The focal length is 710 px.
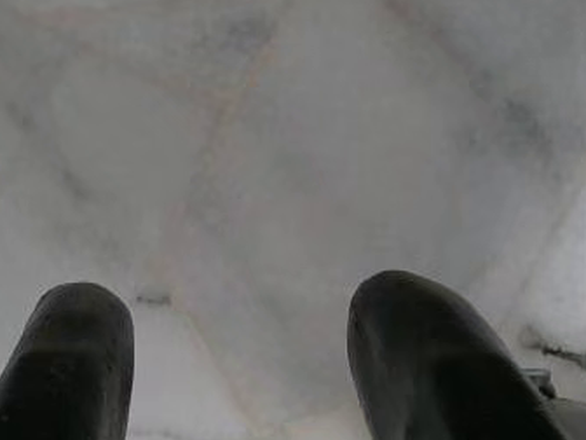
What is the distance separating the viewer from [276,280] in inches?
25.17

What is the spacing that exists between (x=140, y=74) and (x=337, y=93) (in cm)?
17.9

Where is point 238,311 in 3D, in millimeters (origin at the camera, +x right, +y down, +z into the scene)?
(-50, 83, 635)

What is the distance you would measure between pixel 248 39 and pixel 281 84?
0.051 metres

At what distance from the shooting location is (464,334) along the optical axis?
83mm

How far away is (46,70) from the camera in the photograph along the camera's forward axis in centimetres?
64.0

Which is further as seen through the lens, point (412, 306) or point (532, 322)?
point (532, 322)

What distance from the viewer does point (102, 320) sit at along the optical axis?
0.285 ft

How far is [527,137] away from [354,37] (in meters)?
0.176

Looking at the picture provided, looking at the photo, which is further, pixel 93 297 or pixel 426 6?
pixel 426 6

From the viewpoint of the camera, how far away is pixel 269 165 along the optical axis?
25.40 inches

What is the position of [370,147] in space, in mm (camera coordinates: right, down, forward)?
(67, -63, 652)

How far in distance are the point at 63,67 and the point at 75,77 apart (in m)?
0.015

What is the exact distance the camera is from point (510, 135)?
2.168 ft

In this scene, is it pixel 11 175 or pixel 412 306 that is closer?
pixel 412 306

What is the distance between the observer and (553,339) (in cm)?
65.2

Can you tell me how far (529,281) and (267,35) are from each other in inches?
12.58

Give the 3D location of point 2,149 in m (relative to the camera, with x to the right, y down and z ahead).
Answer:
(-0.270, -0.067, 0.634)

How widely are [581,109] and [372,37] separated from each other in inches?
7.63

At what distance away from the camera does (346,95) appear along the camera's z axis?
654 mm

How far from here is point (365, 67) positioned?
0.656 metres
